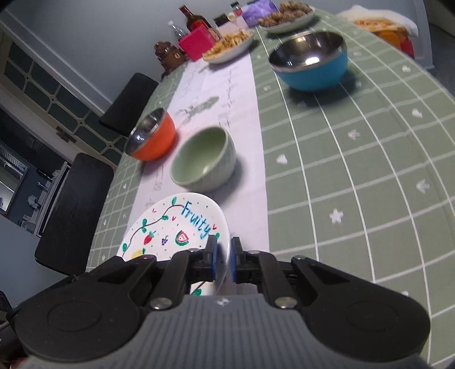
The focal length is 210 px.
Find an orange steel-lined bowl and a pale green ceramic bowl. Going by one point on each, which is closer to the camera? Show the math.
Orange steel-lined bowl: at (151, 136), depth: about 38.4 cm
Pale green ceramic bowl: at (203, 158), depth: about 32.1 cm
Comparison: 32.1 < 38.4
Closer: pale green ceramic bowl
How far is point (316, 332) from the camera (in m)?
0.041
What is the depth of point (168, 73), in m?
0.913
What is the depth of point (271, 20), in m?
0.452
